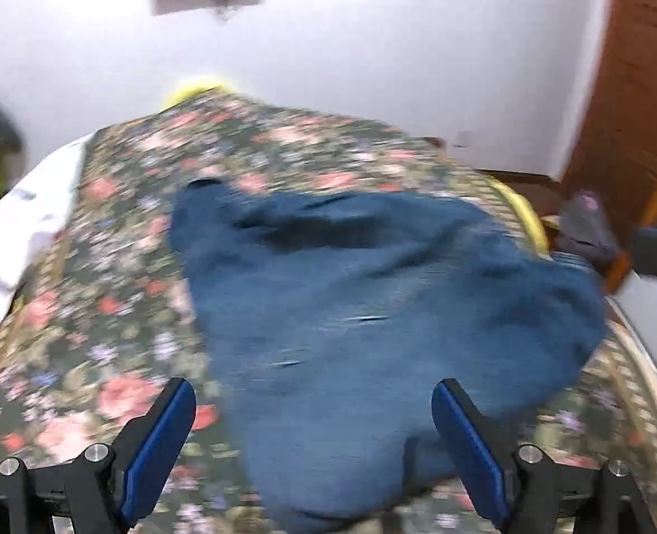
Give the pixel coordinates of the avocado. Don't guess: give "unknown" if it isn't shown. unknown
Point to the floral bed cover. Don't guess: give "unknown" if it isn't shown. (101, 334)
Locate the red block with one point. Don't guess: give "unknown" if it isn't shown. unknown
please estimate depth for point (255, 44)
Roughly is fine. ~113 centimetres
Would you say point (362, 30) is behind point (545, 450), depth-wise, from the camera's view? Answer yes or no. yes
